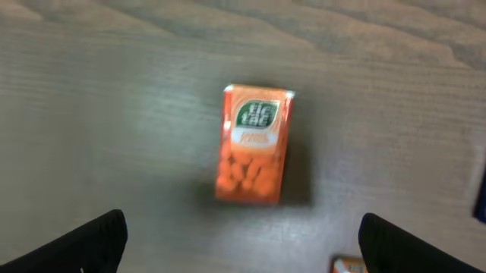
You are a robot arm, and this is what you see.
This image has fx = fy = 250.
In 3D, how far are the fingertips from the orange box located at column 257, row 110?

6.3 centimetres.

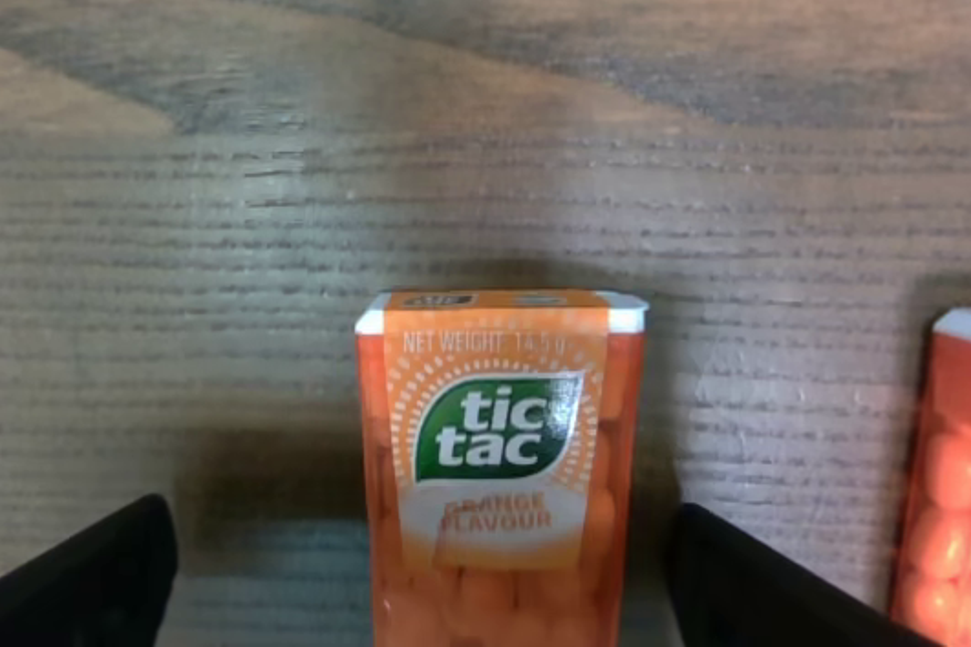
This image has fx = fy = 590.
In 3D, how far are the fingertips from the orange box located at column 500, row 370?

3.7 centimetres.

